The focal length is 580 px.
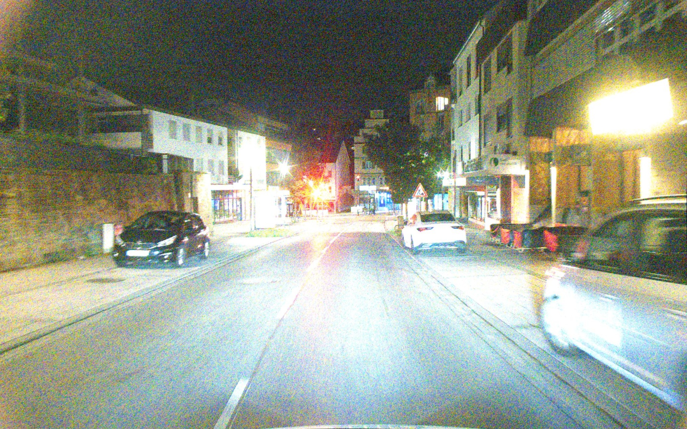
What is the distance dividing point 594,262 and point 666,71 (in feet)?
23.2

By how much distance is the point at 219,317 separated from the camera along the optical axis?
8462 mm

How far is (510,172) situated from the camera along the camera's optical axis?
25653 mm

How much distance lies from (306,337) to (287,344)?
36 cm

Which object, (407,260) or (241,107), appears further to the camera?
(241,107)

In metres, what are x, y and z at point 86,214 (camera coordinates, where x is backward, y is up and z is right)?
(-18.62, -0.12, -8.46)

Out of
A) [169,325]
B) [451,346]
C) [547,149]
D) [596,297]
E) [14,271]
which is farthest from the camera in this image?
[547,149]

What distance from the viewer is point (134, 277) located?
1363cm

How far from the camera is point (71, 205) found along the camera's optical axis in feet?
58.3

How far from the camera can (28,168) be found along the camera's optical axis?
1689 centimetres

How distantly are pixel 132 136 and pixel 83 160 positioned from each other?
2651 centimetres

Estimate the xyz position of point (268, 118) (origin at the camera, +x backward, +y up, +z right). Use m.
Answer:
(-78.43, 11.96, -10.96)

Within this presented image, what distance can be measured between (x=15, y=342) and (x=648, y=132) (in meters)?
12.4

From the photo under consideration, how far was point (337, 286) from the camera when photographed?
11957 mm

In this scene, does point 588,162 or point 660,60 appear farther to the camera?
point 588,162

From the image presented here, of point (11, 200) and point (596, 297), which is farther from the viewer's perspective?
point (11, 200)

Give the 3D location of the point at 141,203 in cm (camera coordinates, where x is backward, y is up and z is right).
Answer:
(-2370, 29, -852)

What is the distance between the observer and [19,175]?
1513 cm

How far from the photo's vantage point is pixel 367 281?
41.8ft

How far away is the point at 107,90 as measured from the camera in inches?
1832

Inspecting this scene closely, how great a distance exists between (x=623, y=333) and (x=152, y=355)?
466 centimetres

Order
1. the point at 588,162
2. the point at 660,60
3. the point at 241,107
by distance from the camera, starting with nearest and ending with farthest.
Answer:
the point at 660,60 → the point at 588,162 → the point at 241,107

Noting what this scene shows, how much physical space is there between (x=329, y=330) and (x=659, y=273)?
4235 mm
